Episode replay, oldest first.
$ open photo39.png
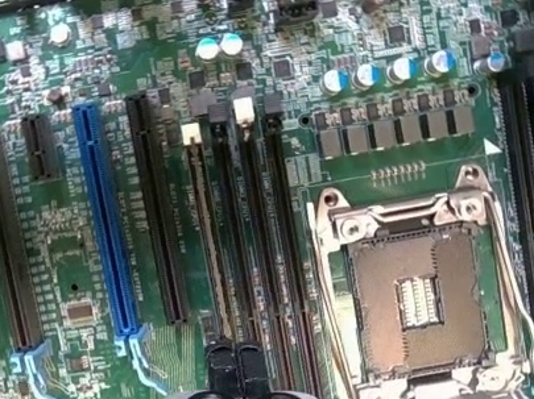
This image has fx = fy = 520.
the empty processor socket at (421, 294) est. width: 1.9in
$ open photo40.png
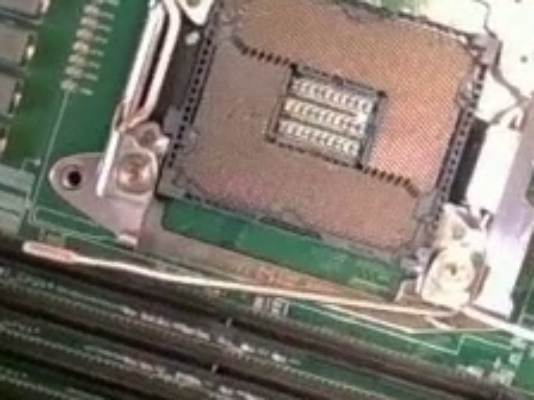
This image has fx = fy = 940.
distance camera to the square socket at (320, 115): 7.8in
